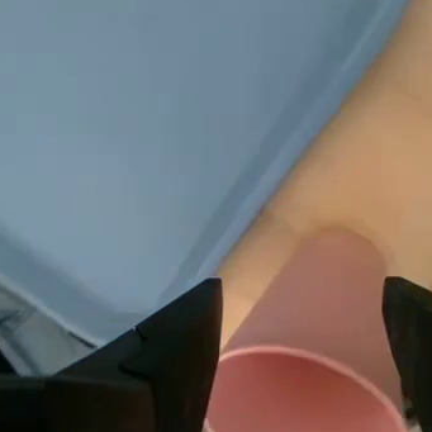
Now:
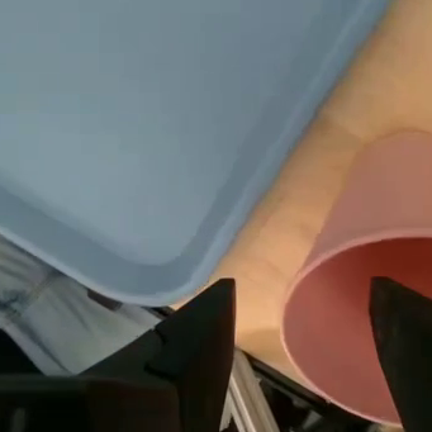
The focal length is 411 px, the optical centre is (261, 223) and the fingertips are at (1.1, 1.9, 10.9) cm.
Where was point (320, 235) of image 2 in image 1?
[239, 329]
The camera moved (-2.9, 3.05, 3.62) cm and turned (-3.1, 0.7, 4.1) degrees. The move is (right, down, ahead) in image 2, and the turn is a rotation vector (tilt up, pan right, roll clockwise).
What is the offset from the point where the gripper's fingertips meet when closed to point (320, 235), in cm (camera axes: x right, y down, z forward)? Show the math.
Match in image 1: (239, 329)
Lens distortion: small
Corrected for the turn = (239, 329) rotated by (3.1, -0.7, -4.1) degrees = (241, 307)
Parallax in x = 241 − 320 = -79 px
Pixels from centre = 241 − 261 = -20 px
Depth = (focal length × move right − pixels from centre × move ahead) / parallax = (411 × (-2.9) − (-20) × 3.62) / (-79) = (-1191.9 − (-72.4)) / (-79) = -1119.5 / (-79) = 14.2 cm
Right of the camera = (x − centre x) × depth / focal length = (320 − 261) × 14.2 / 411 = 2.0 cm
Down from the camera = (y − centre y) × depth / focal length = (235 − 223) × 14.2 / 411 = 0.4 cm
From the fingertips = (right, down, depth) − fingertips = (2.0, 0.4, 14.2) − (1.1, 1.9, 10.9) = (0.9, -1.5, 3.3) cm
Between the fingers? no
